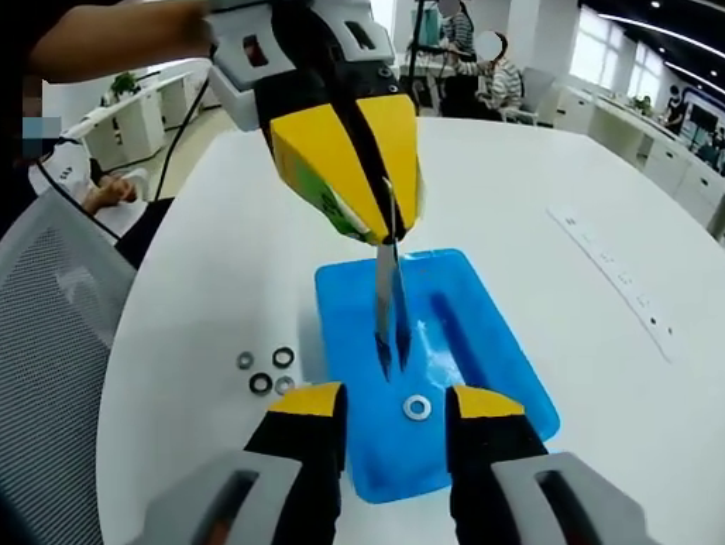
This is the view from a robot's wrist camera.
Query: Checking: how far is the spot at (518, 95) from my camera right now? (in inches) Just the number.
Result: 62.1
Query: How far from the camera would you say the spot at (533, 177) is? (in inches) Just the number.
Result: 18.3
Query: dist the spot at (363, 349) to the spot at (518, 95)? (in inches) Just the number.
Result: 83.7
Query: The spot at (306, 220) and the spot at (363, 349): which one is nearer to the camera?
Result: spot at (363, 349)
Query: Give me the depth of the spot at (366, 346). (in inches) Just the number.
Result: 9.2
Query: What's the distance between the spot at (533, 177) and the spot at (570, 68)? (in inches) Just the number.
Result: 186.9
